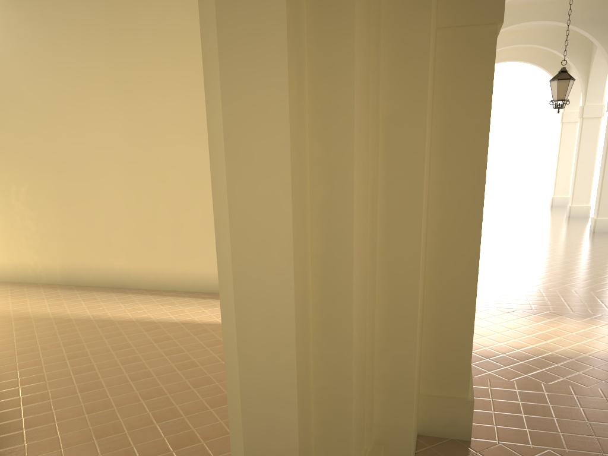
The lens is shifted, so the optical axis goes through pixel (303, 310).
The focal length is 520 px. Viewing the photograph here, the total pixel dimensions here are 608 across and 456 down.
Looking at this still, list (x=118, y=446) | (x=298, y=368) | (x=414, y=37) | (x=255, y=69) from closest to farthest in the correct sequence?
(x=255, y=69) → (x=298, y=368) → (x=414, y=37) → (x=118, y=446)

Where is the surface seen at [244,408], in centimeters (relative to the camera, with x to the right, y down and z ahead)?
(-35, 57, 307)

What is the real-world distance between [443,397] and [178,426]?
2.67 m

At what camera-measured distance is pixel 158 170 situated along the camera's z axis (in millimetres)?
9928

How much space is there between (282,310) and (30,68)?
10.0 metres

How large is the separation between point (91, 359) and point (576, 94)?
22.8 m

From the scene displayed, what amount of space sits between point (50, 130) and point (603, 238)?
14.8m

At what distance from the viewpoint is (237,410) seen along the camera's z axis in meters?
3.51

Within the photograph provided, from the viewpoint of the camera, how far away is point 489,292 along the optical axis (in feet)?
32.7

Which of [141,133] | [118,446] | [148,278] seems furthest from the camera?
[148,278]

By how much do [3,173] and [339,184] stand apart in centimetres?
1052

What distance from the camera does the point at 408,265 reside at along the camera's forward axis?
3680 millimetres

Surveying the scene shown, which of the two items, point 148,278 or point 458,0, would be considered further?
point 148,278

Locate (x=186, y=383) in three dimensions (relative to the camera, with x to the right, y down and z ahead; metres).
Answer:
(-1.44, 0.88, 6.34)

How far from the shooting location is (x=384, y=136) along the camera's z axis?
11.4 ft

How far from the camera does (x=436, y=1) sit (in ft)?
12.2

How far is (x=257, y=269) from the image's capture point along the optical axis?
2.79 meters

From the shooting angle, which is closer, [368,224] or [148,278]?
[368,224]

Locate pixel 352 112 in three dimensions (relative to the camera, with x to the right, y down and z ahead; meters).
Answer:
(0.26, -1.05, 2.76)

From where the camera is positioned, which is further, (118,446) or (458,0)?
(118,446)

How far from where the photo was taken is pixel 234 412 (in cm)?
352

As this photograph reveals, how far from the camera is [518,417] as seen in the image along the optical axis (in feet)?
17.6

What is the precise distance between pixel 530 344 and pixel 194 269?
6.30 metres
